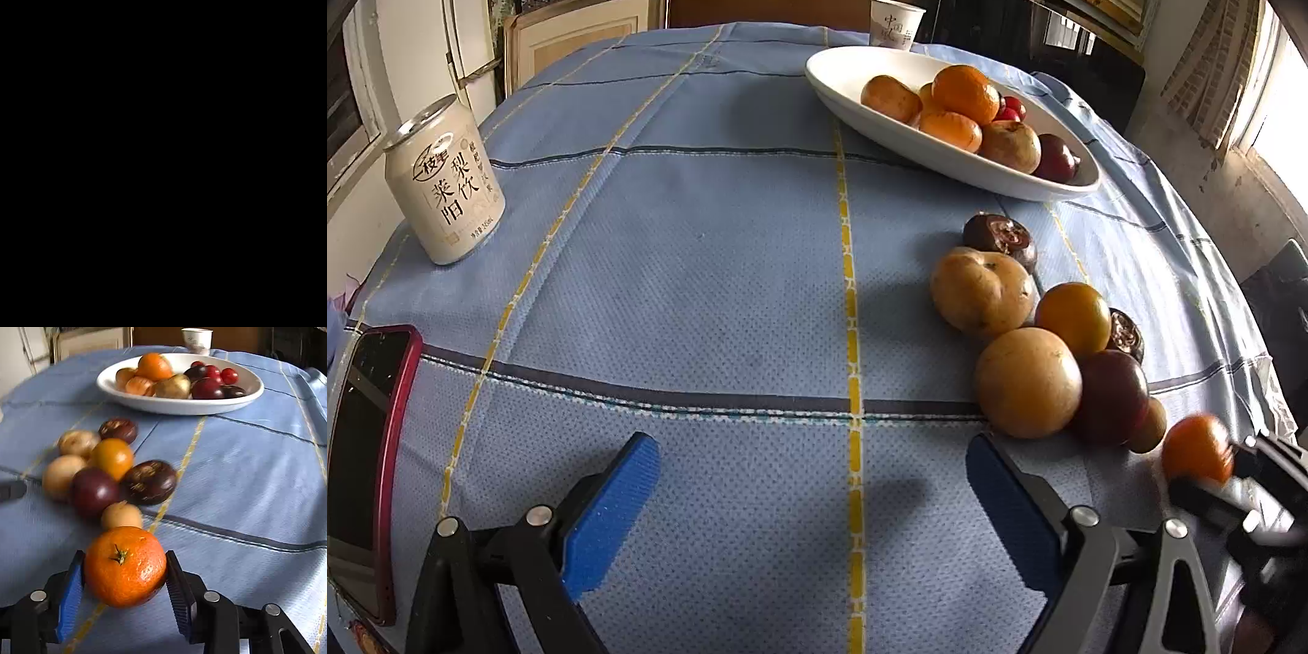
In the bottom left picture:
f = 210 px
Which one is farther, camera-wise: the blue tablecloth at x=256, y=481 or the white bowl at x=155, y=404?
My answer is the white bowl.
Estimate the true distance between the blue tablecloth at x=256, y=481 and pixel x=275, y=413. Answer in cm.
It's about 16.4 cm.
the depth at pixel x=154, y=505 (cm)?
17.0 cm or so.
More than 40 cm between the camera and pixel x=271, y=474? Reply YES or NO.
NO.
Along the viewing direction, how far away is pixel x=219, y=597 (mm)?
Depth: 75 mm.
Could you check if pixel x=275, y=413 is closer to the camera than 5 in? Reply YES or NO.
NO.
